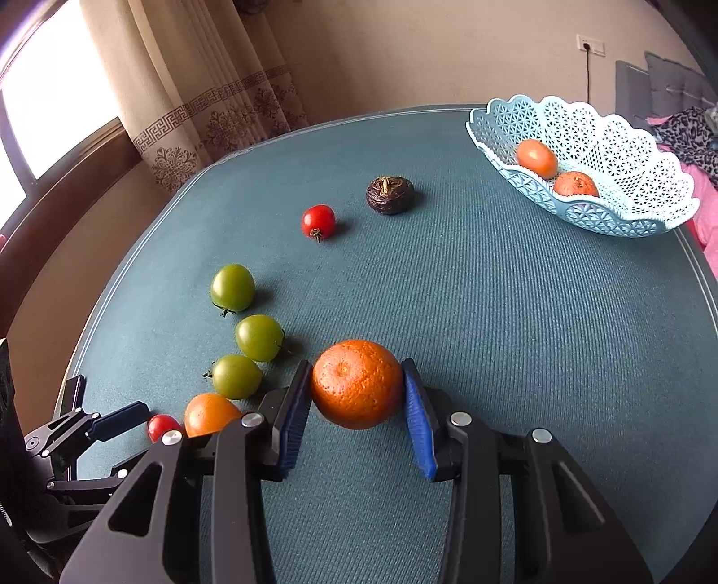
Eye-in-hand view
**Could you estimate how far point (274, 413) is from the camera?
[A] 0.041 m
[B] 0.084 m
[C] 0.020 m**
[B] 0.084 m

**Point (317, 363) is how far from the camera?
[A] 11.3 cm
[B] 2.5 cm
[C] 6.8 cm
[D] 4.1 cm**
[A] 11.3 cm

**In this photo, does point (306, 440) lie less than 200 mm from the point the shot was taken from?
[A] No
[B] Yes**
[B] Yes

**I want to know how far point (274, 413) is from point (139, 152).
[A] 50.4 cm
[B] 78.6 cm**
[B] 78.6 cm

